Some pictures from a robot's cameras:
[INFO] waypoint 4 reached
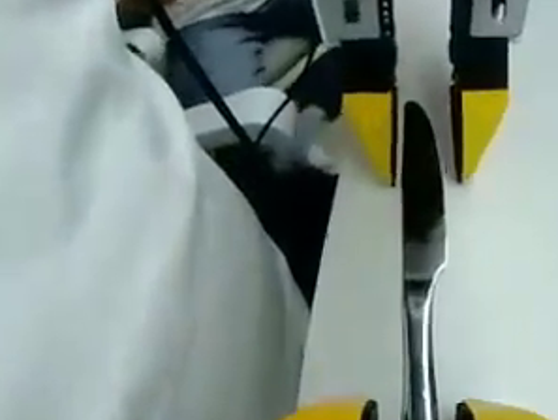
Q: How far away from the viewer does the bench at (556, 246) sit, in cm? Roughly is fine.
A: 14 centimetres.
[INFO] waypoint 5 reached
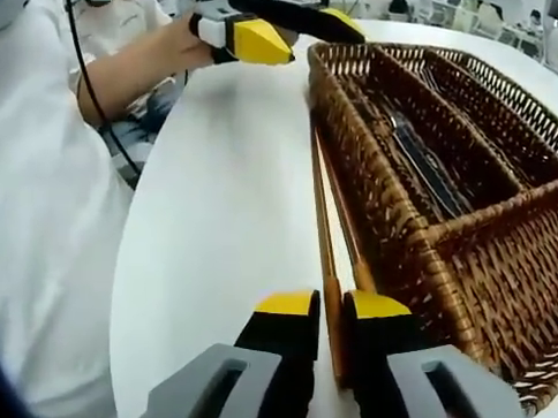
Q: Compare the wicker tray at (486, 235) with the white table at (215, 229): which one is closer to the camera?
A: The wicker tray.
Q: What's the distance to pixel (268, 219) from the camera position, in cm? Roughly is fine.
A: 16 centimetres.
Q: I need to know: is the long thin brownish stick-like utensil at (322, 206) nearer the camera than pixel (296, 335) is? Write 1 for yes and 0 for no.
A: 0
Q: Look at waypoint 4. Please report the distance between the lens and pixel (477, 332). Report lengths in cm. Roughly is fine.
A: 13 centimetres.
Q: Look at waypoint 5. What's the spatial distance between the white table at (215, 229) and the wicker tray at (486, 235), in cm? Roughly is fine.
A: 17 centimetres.
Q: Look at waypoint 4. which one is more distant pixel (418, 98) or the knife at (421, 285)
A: Pixel (418, 98).
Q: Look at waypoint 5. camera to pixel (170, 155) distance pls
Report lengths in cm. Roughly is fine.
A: 22 centimetres.
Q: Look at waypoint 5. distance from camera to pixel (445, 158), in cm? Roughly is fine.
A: 16 centimetres.
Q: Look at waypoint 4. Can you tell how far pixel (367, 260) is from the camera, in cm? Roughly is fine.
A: 17 centimetres.
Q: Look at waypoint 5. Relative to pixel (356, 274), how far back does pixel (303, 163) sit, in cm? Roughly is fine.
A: 6 centimetres.
